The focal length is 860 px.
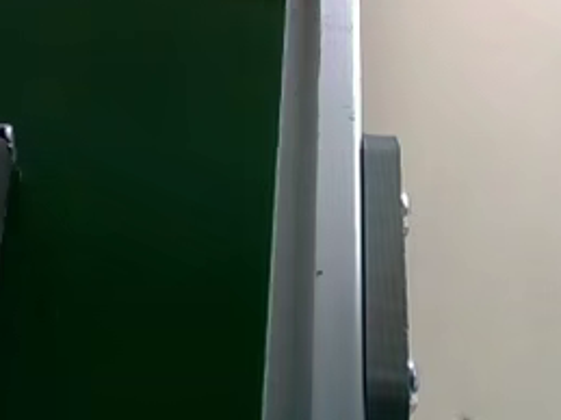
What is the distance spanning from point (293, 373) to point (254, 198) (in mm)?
22

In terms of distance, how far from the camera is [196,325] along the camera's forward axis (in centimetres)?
10.1

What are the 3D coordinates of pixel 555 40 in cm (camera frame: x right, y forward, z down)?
(6.6, 20.8, -4.1)

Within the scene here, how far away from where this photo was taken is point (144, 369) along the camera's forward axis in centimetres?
9.8

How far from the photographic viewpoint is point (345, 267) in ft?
0.368

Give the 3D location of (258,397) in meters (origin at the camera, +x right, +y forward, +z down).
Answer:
(-0.003, 0.102, 0.022)

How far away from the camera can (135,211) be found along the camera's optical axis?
10.6cm

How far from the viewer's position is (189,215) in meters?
0.107

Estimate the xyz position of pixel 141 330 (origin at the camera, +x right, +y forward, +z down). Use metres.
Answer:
(-0.016, 0.099, 0.014)

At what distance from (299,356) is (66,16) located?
58mm

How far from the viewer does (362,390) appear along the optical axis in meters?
0.105

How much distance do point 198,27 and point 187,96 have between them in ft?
0.040

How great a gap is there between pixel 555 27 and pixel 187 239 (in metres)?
0.140

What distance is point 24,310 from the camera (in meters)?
0.099

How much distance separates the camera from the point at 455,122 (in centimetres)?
19.3

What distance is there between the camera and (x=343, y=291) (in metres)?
0.111

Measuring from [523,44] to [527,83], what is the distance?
1.2 cm
